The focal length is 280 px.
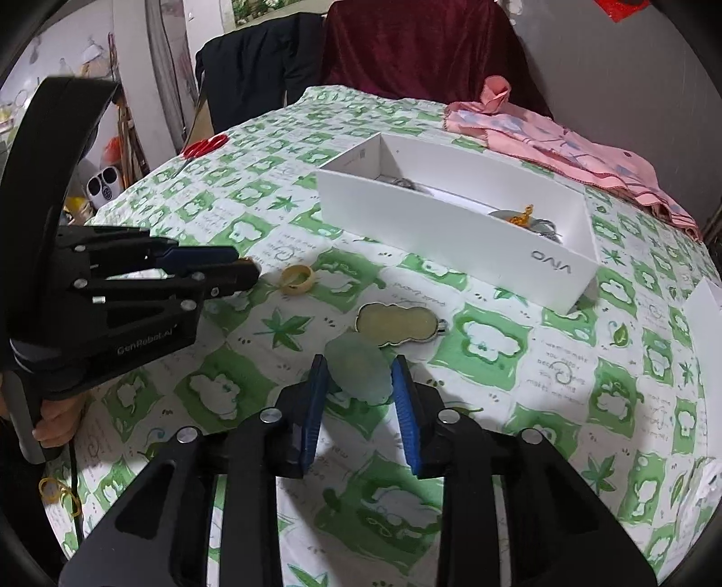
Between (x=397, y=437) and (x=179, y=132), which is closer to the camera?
(x=397, y=437)

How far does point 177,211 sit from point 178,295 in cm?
19.6

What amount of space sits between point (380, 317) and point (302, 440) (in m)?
0.086

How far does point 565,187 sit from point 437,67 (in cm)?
45.8

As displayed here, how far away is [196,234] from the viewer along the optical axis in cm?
20.8

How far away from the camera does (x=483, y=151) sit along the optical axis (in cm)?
29.3

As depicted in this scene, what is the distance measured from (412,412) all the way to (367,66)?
70.2cm

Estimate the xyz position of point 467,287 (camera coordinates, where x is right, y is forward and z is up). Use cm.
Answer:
(6.5, 15.7, 0.5)

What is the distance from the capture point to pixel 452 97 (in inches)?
16.98

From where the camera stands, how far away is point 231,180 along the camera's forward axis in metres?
0.268

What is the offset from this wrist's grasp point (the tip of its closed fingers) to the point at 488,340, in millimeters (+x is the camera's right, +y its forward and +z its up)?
(67, 3, 13)

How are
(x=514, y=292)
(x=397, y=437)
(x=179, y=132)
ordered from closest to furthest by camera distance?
(x=397, y=437) < (x=514, y=292) < (x=179, y=132)

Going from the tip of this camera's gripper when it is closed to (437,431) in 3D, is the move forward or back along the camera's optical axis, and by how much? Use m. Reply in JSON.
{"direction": "back", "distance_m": 0.057}

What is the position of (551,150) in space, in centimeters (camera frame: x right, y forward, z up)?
(25.7, 26.4, 19.4)

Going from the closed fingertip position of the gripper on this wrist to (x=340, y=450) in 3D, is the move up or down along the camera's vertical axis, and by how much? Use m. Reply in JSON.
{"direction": "down", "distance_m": 0.027}

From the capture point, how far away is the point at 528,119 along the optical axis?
438 millimetres

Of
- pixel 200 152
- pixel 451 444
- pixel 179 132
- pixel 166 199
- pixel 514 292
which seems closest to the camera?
pixel 451 444

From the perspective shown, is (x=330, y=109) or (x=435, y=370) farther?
(x=330, y=109)

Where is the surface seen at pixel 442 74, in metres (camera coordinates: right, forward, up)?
(0.171, 0.413, 0.451)

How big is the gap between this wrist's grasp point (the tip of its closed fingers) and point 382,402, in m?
0.020

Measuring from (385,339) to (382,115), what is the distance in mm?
424

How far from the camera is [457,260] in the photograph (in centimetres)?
16.1

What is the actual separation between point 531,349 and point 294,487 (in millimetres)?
133

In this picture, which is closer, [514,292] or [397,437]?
[397,437]

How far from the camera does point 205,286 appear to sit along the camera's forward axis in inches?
4.53

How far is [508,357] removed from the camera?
0.125 meters

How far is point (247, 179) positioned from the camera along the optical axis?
265mm
